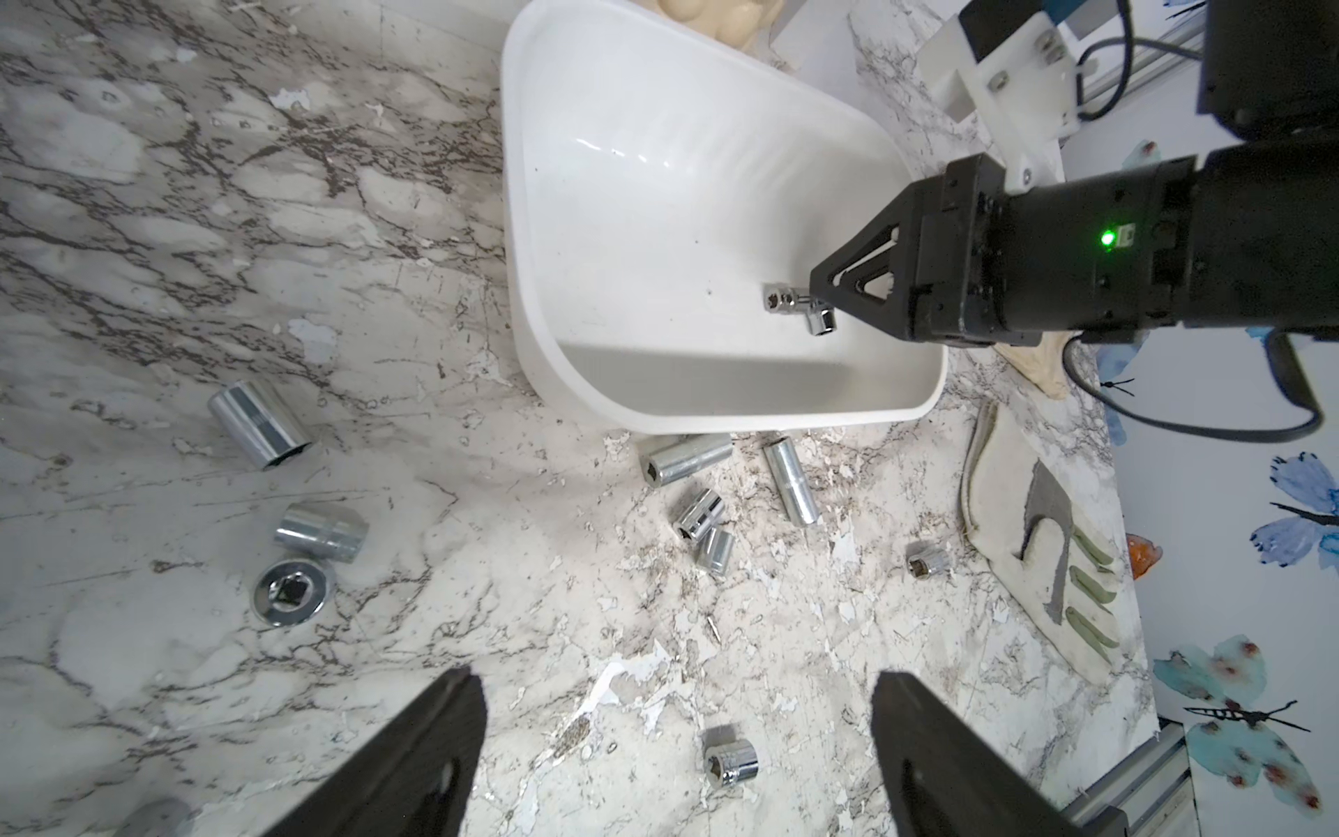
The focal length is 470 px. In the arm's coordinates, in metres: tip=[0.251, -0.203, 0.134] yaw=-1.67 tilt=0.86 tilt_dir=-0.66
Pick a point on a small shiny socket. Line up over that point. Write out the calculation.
Small shiny socket: pixel (323, 530)
Where the gripper would land: (519, 615)
Offset right in the image ≈ -0.072 m
Offset up in the image ≈ 0.032 m
Image right, in the arm's axes = (cos(yaw), sin(yaw)) = (cos(-1.67), sin(-1.67)) = (-0.099, -0.995)
Image up, in the arm's axes = (-sin(yaw), cos(yaw)) = (0.995, -0.099)
Move = offset right · image right + offset up · image up = -0.072 · (-0.099, -0.995) + 0.032 · (0.995, -0.099) = (0.039, 0.068) m
Target = tip + move = (0.251, -0.203) + (0.039, 0.068) = (0.290, -0.135) m
Length of the move = √(0.039² + 0.068²) = 0.078 m
Lined up before moving (within 0.02 m)? 0.078 ≥ 0.02, so no
